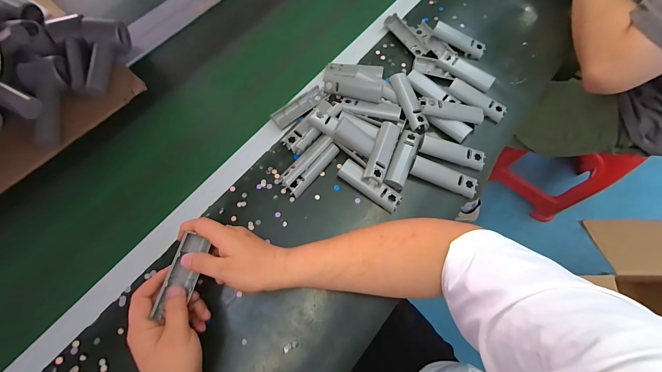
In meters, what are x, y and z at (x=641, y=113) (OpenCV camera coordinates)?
(0.718, -0.168, 0.652)

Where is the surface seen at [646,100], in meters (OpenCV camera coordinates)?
(0.716, -0.194, 0.639)

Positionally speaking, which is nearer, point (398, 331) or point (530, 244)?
point (398, 331)

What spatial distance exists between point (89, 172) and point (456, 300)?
584mm

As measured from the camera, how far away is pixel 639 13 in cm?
45.0

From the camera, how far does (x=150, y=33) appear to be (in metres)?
0.59

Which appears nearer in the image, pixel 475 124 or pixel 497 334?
pixel 497 334

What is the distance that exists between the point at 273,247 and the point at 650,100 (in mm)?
884

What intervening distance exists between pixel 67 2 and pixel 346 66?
890 millimetres

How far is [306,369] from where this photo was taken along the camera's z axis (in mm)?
361

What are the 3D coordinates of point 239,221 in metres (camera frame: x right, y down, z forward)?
(-0.139, 0.054, 0.427)

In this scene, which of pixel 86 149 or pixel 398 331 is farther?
pixel 398 331

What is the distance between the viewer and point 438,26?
53.5 cm

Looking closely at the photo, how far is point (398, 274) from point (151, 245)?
349 mm

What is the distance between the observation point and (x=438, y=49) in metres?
0.54

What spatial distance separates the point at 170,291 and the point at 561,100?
3.097 ft

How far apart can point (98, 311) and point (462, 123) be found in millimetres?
607

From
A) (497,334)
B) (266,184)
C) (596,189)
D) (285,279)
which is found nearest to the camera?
(497,334)

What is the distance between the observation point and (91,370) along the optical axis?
36.0 cm

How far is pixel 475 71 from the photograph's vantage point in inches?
19.59

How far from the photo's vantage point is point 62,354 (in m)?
0.36

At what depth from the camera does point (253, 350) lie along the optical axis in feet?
1.21

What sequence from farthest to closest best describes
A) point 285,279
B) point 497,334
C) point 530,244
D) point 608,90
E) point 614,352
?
point 530,244 > point 608,90 > point 285,279 > point 497,334 > point 614,352
